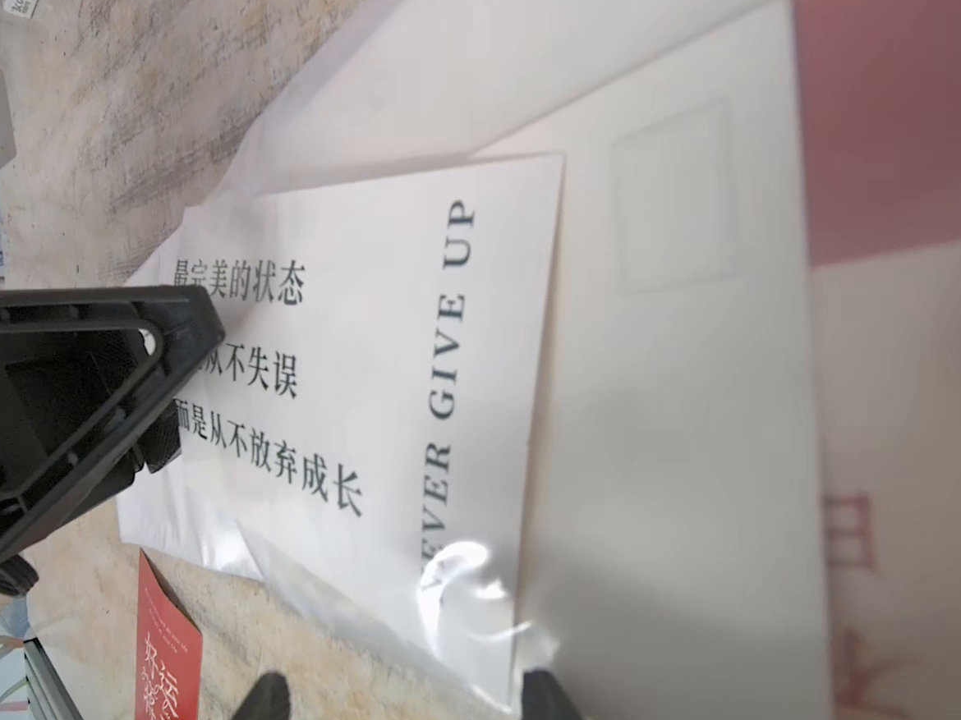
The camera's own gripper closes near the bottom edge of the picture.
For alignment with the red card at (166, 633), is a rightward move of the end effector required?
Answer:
Nope
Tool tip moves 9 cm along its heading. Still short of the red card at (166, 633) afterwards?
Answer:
Yep
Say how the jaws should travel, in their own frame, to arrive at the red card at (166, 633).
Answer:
Left by 13.7 cm, then down by 16.6 cm, then forward by 16.4 cm
